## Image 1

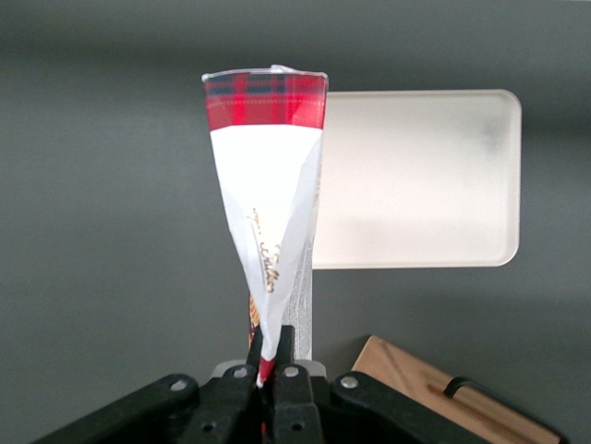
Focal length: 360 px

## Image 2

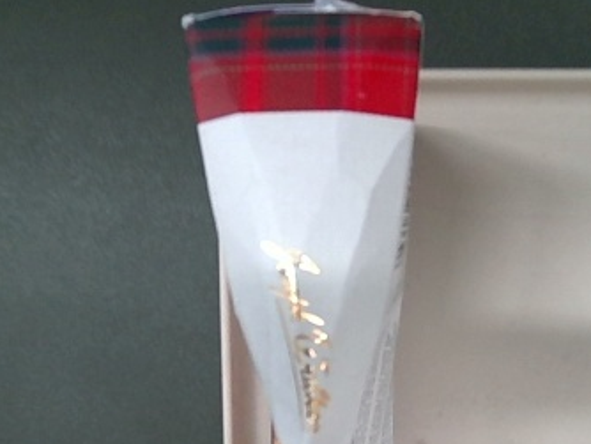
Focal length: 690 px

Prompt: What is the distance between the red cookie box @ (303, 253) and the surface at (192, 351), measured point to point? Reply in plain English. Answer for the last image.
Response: The estimated distance from the surface at (192, 351) to the red cookie box @ (303, 253) is 140 millimeters.

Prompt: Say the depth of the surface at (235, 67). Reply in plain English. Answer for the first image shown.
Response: The z-distance from the camera to the surface at (235, 67) is 543 millimeters.

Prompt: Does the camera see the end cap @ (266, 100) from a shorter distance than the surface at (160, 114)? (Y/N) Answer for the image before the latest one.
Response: Y

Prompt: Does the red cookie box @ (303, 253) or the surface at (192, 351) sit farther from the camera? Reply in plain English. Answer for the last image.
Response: As for the red cookie box @ (303, 253) and the surface at (192, 351), the farther away is the surface at (192, 351).

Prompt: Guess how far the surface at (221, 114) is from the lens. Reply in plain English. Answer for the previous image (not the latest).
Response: The picture puts the surface at (221, 114) at a depth of 127 millimeters.

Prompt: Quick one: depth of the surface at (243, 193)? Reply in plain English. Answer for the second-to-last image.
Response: Looking through the camera, the surface at (243, 193) is about 124 millimeters away.

